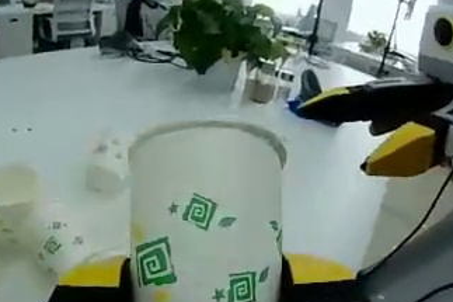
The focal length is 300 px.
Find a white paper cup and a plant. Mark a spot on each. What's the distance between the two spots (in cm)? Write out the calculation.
White paper cup: pixel (14, 183), depth ≈ 27.6 cm
Plant: pixel (213, 27), depth ≈ 76.7 cm
Gap across the image ≈ 39.7 cm
Depth gap = 76.7 − 27.6 = 49.1 cm
Total distance = √(gap across the image² + depth gap²) = √(39.7² + 49.1²) = 63.1 cm
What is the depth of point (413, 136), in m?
0.14
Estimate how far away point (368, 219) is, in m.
0.43
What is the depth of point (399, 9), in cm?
236.3
